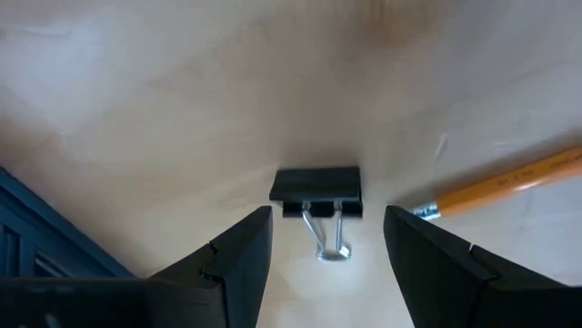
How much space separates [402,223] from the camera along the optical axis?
0.085 m

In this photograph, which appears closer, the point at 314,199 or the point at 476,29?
the point at 476,29

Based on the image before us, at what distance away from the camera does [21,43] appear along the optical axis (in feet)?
0.332

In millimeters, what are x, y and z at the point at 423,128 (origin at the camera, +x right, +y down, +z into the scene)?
(41, -12, 93)

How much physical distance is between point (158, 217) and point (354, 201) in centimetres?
9.8

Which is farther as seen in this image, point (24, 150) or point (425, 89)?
point (24, 150)

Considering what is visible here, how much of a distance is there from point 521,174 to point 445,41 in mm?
53

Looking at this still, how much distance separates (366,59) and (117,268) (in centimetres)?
19.2

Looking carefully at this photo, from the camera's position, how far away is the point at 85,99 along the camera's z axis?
0.363 feet

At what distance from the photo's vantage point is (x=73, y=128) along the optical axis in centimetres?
12.1

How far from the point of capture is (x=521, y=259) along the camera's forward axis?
0.391ft

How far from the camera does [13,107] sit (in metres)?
0.120

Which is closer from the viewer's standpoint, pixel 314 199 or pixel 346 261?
pixel 314 199

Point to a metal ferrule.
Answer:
(426, 211)

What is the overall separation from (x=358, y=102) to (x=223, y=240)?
2.25 inches

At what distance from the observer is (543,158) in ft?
0.299

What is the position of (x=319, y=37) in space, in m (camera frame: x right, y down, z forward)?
(0.007, -0.036, 0.082)

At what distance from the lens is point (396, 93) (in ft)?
0.288
